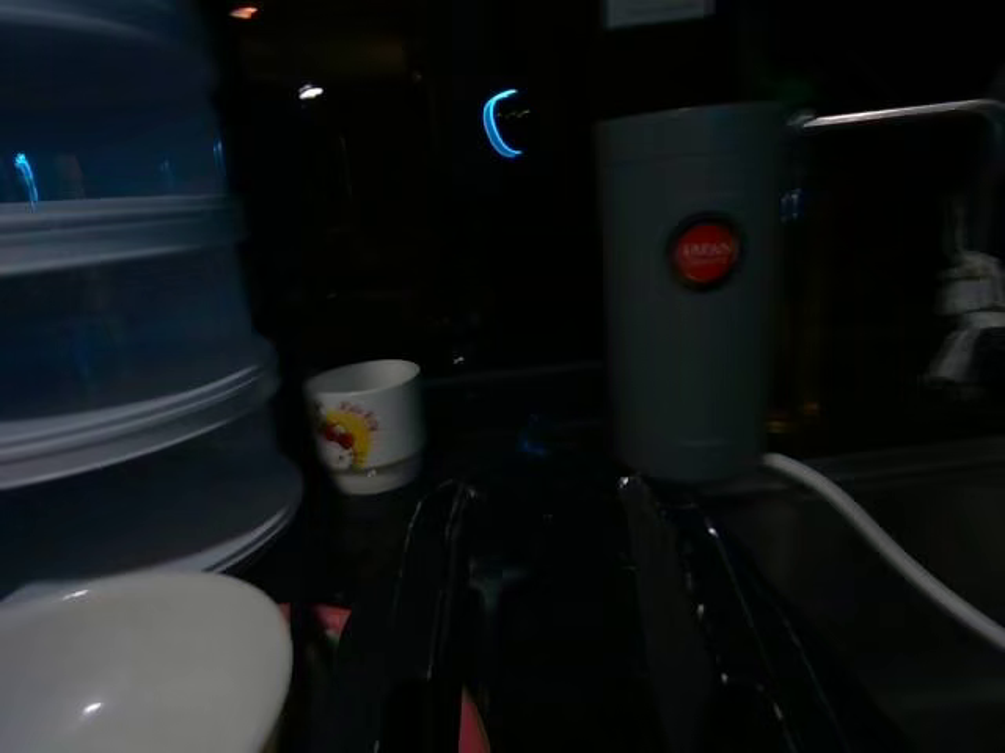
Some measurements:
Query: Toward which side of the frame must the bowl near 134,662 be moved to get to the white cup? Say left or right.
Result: right
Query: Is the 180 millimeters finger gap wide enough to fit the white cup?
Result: yes
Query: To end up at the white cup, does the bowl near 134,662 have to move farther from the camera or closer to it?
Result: farther
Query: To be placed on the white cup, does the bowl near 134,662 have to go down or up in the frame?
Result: up
